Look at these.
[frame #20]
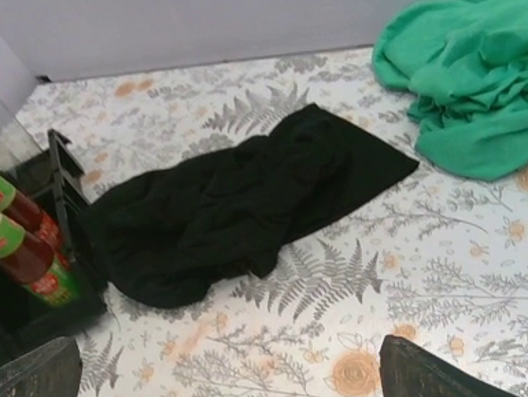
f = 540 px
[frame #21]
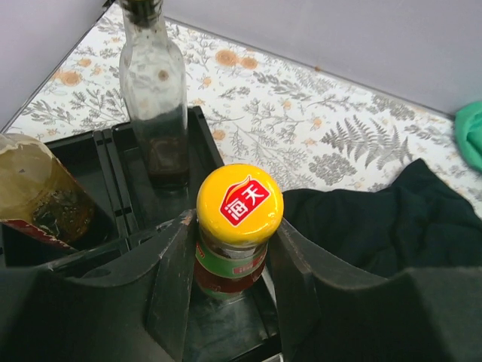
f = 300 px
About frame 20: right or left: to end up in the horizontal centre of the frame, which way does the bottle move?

Right.

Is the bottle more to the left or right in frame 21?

Left.

